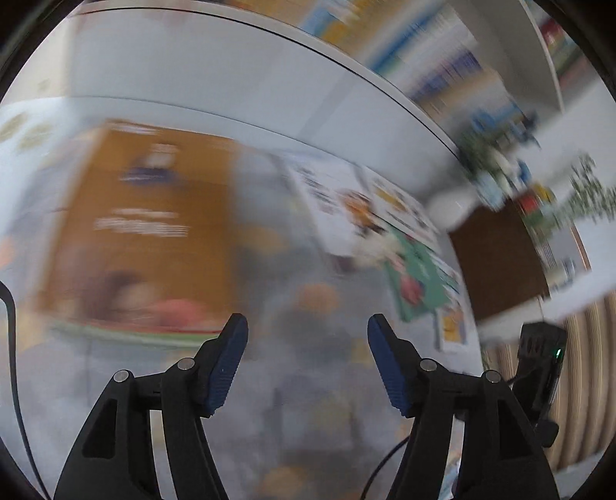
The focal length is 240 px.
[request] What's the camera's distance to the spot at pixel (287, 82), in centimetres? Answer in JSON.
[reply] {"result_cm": 28.9}
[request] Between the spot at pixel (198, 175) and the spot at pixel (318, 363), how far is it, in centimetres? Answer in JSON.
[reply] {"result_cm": 22.0}
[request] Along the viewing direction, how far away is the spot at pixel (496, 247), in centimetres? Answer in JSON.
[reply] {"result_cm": 48.2}
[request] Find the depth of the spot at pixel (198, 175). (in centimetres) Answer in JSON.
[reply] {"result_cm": 20.2}
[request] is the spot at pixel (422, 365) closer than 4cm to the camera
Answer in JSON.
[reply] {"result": false}
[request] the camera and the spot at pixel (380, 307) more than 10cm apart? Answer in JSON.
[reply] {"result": true}
